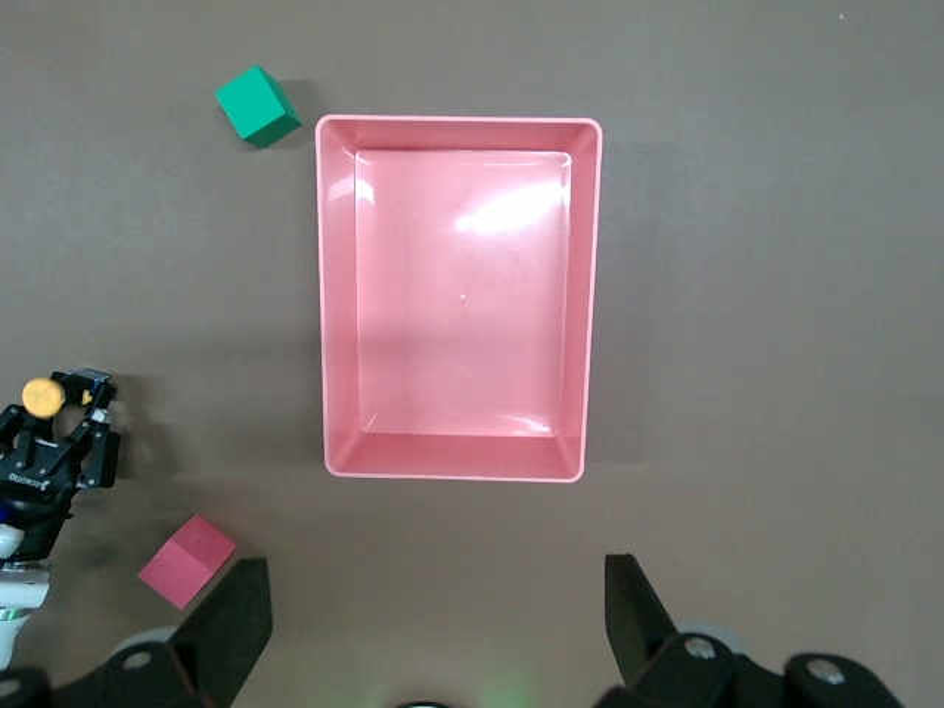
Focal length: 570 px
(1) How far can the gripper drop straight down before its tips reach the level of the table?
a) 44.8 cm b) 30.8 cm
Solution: a) 44.8 cm
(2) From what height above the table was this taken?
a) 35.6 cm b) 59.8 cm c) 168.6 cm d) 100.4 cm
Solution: b) 59.8 cm
